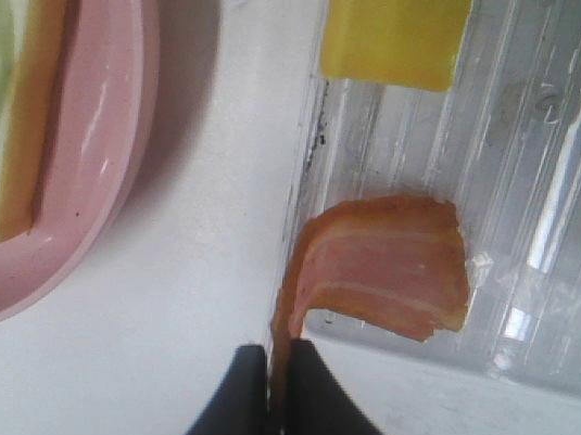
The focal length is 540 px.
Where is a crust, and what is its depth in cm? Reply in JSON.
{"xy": [37, 71], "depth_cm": 16.9}
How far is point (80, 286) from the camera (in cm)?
21.1
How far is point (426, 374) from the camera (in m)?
0.193
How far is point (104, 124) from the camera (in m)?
0.179
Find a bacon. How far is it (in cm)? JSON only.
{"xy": [377, 260], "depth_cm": 17.2}
